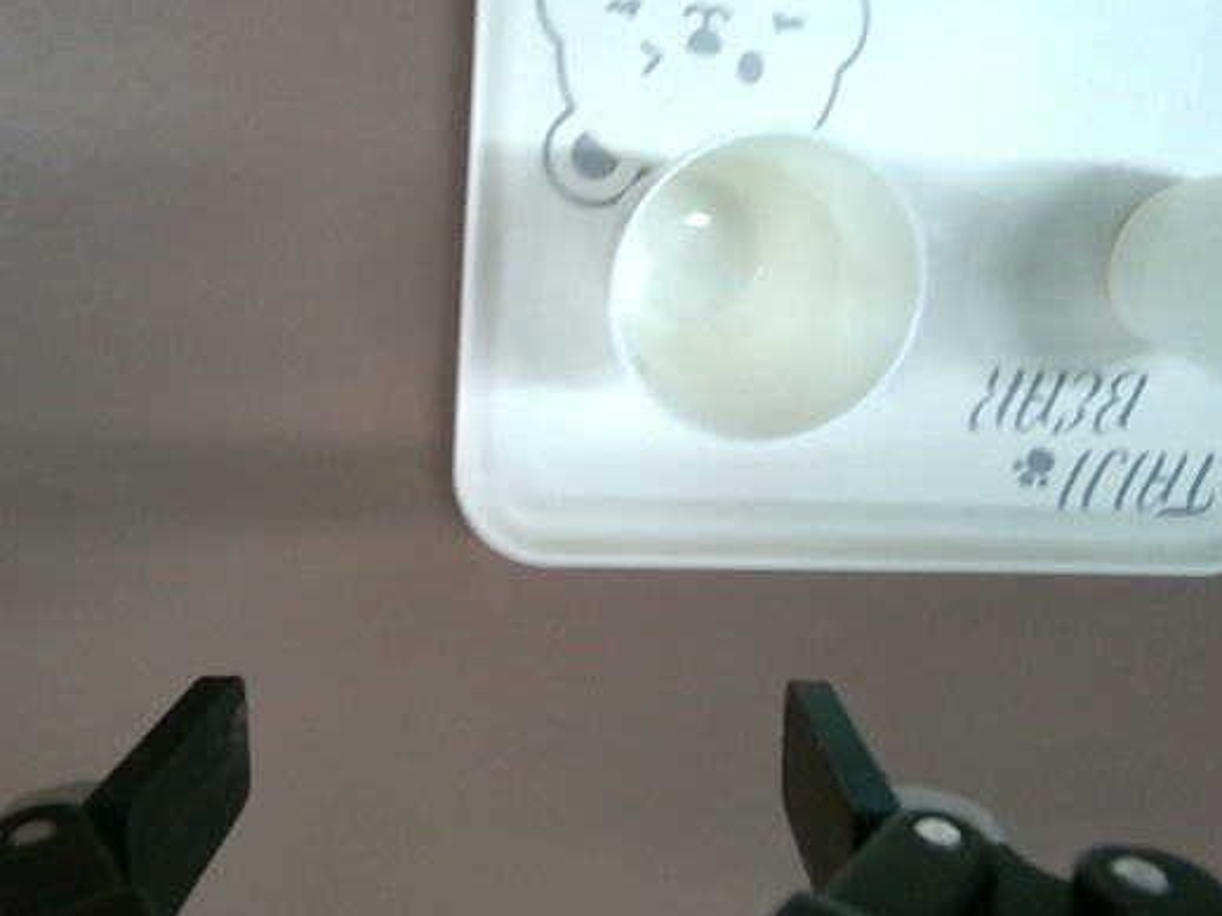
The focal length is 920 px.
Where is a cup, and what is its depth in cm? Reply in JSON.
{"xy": [766, 262], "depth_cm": 29.0}
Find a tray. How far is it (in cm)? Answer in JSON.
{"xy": [1044, 55], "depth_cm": 29.2}
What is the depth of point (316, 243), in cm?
28.1
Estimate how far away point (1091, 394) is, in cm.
32.3
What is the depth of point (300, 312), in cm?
28.5
